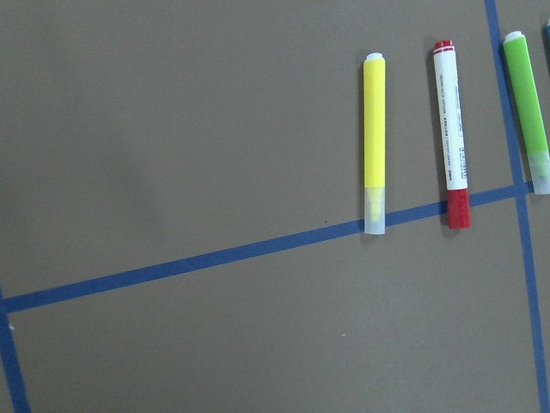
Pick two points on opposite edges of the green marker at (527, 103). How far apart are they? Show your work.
True span: about 13.1 cm
Endpoints: (512, 31), (547, 193)
Span in the image = sqrt((547 - 512)^2 + (193 - 31)^2) = 166 px
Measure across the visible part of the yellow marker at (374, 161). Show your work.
True span: about 13.1 cm
Endpoints: (374, 52), (374, 233)
Span in the image = 233 - 52 = 181 px
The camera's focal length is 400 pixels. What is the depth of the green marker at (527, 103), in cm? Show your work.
Depth = focal length * true span / span in the image = 400 * 13.1 / 166 = 31.6 cm
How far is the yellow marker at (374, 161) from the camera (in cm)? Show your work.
Depth = focal length * true span / span in the image = 400 * 13.1 / 181 = 29.0 cm
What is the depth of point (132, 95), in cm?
26.6
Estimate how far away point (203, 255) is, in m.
0.281
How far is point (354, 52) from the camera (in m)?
0.296
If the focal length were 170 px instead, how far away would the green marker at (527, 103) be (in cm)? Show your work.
Depth = focal length * true span / span in the image = 170 * 13.1 / 166 = 13.4 cm
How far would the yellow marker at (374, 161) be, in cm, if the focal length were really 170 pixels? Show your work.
Depth = focal length * true span / span in the image = 170 * 13.1 / 181 = 12.3 cm
